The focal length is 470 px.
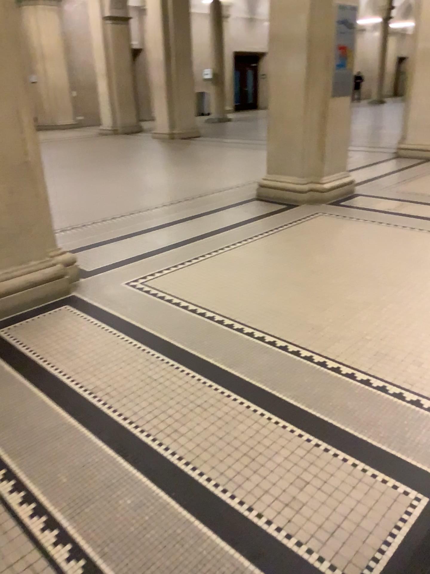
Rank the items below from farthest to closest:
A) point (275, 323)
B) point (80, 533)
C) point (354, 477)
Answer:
point (275, 323) > point (354, 477) > point (80, 533)

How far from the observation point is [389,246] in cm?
405

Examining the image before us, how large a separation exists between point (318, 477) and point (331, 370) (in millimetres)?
731

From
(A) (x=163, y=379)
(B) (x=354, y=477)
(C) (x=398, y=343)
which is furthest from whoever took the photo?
(C) (x=398, y=343)

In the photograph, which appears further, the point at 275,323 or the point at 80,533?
the point at 275,323

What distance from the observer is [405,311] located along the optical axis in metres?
2.91

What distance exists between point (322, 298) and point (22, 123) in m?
2.23

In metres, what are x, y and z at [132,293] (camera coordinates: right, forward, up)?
(-0.58, 3.32, -0.09)

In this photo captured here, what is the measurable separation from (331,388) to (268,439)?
1.54 feet

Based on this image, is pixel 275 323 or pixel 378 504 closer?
pixel 378 504

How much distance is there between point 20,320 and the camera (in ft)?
9.88

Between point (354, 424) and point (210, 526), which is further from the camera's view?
point (354, 424)

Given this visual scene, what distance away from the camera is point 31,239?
10.6ft

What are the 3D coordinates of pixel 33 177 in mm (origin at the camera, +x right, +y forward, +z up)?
(-1205, 3156, 691)

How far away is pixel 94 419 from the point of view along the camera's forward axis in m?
2.08

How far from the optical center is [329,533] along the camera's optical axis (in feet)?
4.95

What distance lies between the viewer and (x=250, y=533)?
151 centimetres

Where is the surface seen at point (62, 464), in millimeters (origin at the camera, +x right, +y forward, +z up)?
(-588, 1837, -712)

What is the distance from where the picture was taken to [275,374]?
2.36 metres

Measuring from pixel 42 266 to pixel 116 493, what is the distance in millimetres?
1988

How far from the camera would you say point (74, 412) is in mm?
2123

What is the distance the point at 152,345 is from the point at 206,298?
2.21ft

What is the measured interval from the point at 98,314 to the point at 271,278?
1.28m
